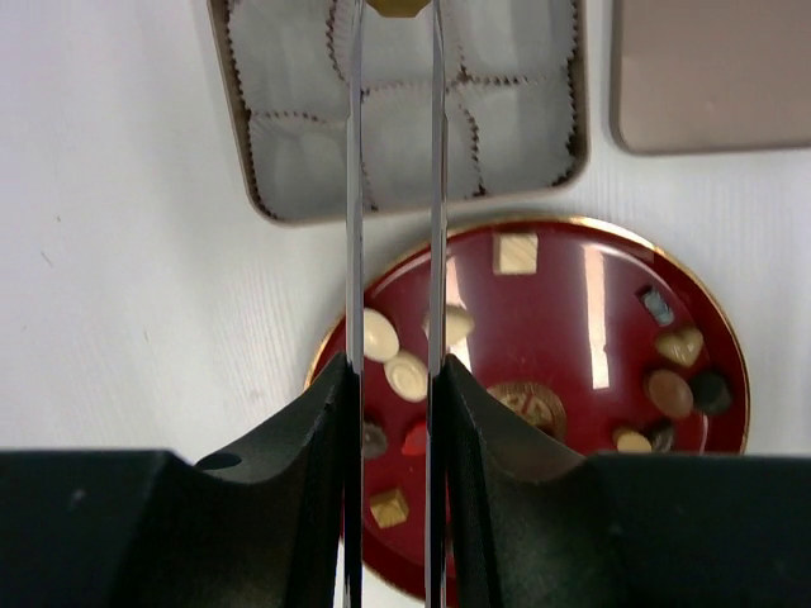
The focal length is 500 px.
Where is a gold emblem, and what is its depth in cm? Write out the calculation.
Pixel: (530, 399)
Opposite edges: (504, 383), (565, 424)
Size in pixels = sqrt((565 - 504)**2 + (424 - 383)**2) = 73 px
True size ~ 5.5 cm
Distance = focal length * true size / size in pixels = 500 * 5.5 / 73 = 37.7 cm
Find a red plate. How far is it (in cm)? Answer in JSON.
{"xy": [567, 329], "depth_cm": 33.7}
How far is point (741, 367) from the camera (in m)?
0.320
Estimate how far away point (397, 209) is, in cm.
30.0
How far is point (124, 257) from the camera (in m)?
0.329
